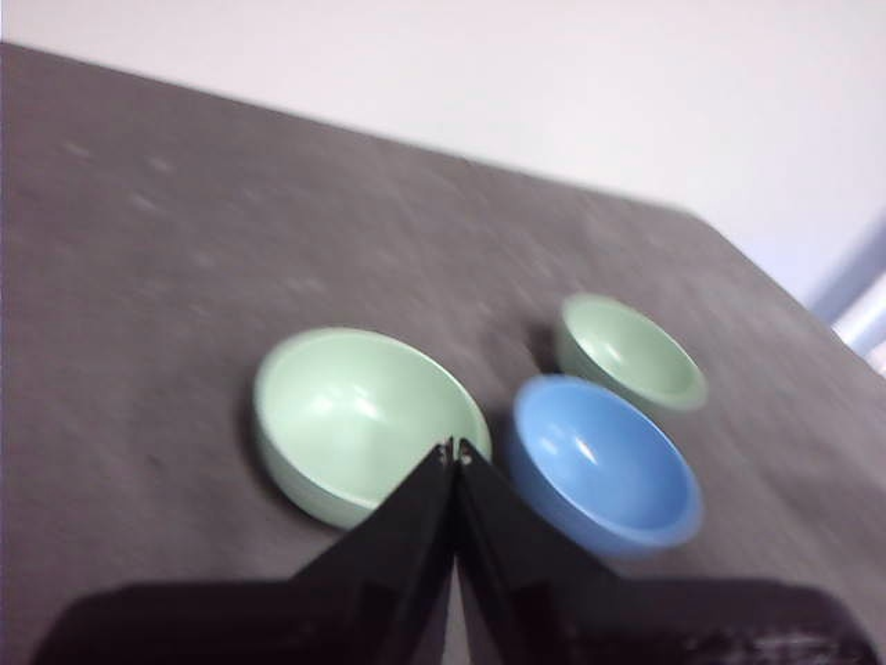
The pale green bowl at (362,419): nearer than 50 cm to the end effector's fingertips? yes
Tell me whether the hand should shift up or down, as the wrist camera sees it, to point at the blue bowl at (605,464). Move the hand down.
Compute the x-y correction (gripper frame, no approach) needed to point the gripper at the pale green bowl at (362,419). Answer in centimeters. It's 6.1 cm left and 13.0 cm down in the gripper's frame.
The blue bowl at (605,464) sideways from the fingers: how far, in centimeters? 11.7 cm right or so.
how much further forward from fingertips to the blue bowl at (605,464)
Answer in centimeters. 30.4 cm along the approach axis.
